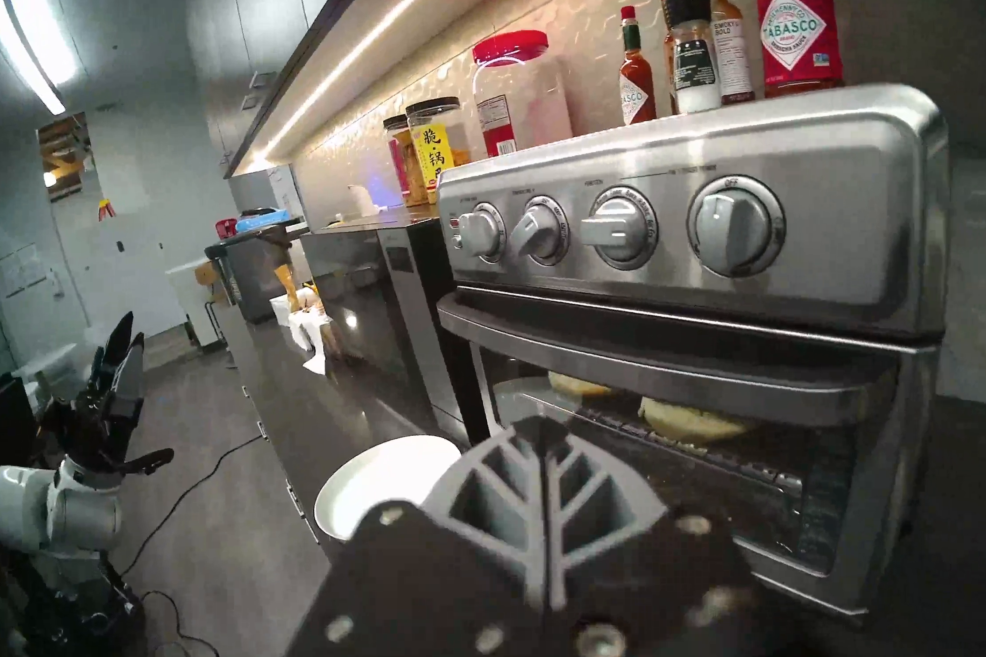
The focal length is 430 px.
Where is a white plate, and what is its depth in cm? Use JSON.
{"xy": [402, 466], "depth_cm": 55.5}
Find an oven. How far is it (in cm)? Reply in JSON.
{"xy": [709, 290], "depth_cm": 22.6}
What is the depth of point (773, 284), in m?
0.20
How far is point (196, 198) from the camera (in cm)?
445.5
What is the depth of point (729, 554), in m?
0.07
